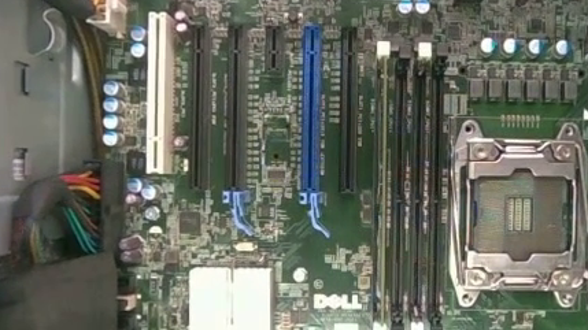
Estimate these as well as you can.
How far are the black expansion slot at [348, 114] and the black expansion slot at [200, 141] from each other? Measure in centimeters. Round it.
8 centimetres
